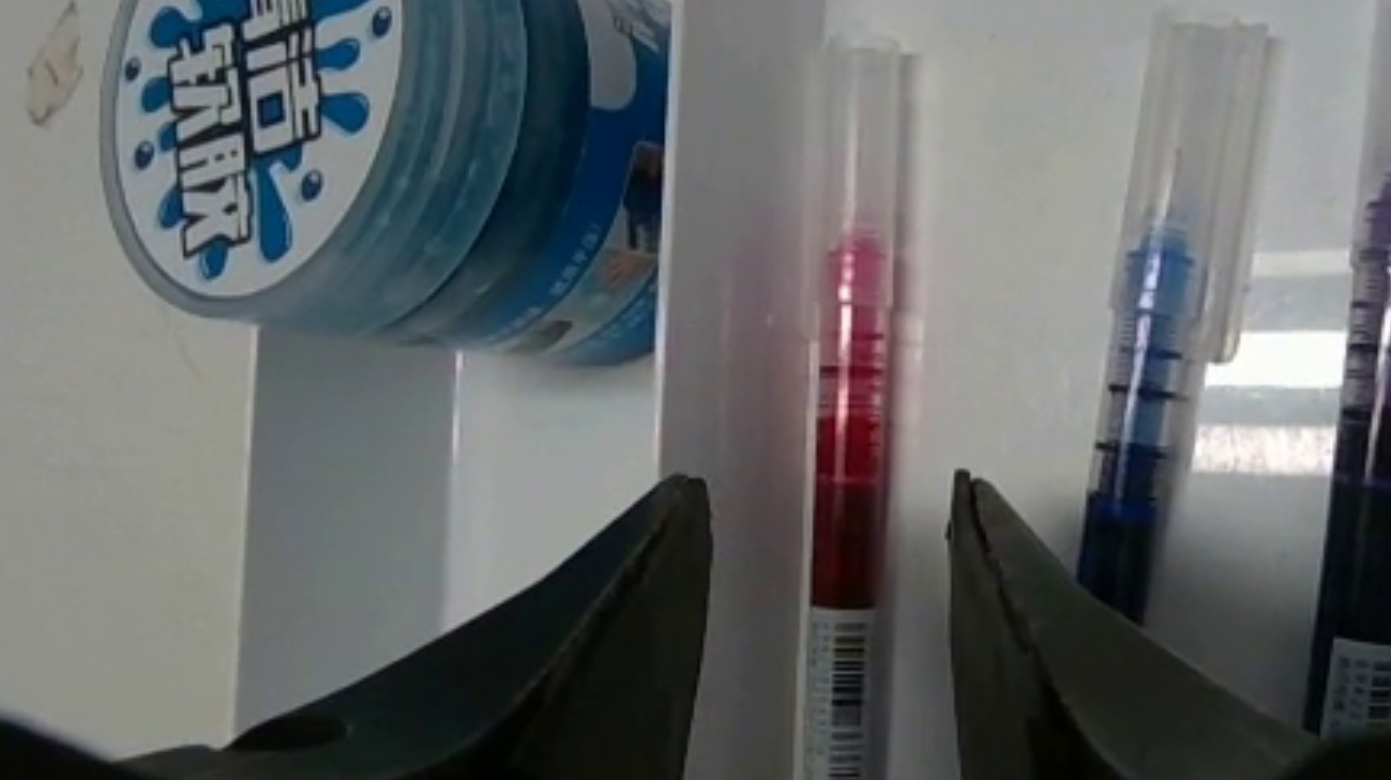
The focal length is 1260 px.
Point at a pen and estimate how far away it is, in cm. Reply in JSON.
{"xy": [1183, 248], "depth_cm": 16.6}
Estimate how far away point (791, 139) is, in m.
0.190
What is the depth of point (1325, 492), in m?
0.156
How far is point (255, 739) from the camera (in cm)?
7.6
